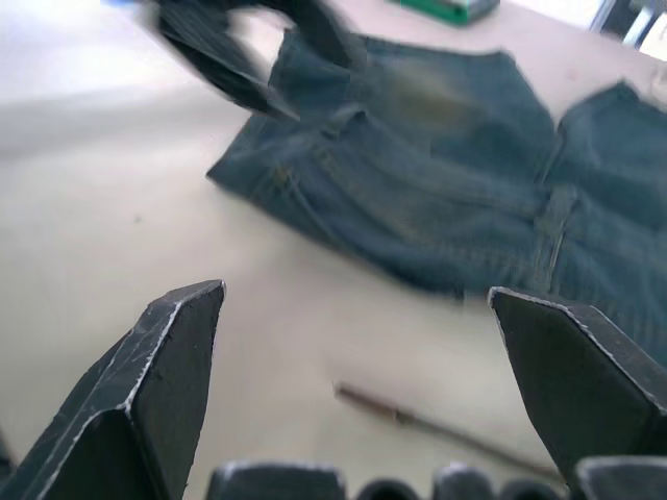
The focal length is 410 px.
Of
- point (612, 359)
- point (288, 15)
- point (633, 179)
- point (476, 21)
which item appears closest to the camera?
point (612, 359)

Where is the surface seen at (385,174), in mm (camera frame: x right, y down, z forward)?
(37, -53, 297)

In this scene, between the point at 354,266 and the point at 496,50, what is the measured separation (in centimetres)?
36.4

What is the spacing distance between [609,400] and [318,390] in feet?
0.490

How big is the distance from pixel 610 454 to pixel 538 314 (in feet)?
0.091

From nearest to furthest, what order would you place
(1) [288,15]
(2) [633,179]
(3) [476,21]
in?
(1) [288,15] < (2) [633,179] < (3) [476,21]

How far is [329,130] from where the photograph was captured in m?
0.314

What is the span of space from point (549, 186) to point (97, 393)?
0.316 meters

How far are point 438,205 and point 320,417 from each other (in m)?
0.159

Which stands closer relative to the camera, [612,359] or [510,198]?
[612,359]

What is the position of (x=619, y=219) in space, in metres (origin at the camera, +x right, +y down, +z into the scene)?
(0.200, -0.021, 0.284)

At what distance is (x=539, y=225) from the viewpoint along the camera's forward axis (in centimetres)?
27.1

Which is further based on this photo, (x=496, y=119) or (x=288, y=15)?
(x=496, y=119)

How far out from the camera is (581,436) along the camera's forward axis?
0.071 meters

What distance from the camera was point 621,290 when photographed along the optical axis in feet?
0.801

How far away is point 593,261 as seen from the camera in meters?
0.256

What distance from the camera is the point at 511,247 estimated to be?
256mm

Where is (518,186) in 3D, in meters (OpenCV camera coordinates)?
(0.135, -0.045, 0.297)

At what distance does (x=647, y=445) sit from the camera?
0.059m

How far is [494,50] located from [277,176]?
0.350 metres

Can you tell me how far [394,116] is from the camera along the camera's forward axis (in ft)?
1.146

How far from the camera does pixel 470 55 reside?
0.442 metres

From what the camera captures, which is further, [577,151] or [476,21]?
[476,21]
